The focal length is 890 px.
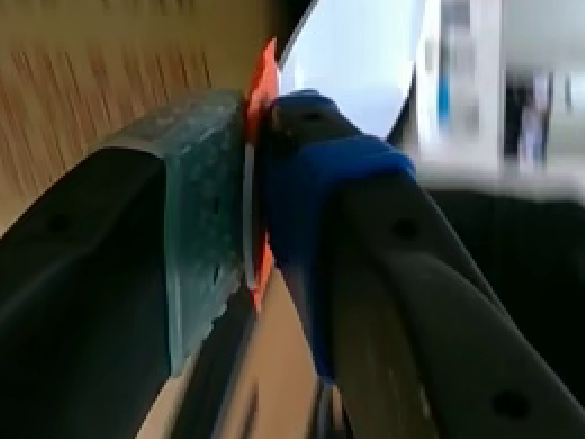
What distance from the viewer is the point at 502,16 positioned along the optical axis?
2.58 metres

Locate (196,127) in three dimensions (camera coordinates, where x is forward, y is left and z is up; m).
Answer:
(0.111, 0.012, 0.012)

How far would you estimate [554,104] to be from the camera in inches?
103.83

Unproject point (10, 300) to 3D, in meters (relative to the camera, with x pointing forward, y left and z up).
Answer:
(0.077, 0.024, -0.007)

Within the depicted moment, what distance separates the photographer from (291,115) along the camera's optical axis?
0.389ft

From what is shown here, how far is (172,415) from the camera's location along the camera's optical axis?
1.420 ft

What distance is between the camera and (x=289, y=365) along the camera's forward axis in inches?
25.74

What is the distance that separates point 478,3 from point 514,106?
34.5cm

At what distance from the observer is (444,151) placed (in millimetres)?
2566

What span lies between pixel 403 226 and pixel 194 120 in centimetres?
3.3

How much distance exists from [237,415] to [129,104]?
379mm

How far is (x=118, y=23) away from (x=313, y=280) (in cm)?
7.1

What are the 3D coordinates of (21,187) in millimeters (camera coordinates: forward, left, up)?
(189, 57, 7)

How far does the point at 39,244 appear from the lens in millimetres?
86

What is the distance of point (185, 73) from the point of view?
15.6 cm

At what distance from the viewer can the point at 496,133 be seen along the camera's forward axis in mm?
2519

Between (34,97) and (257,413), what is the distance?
421mm
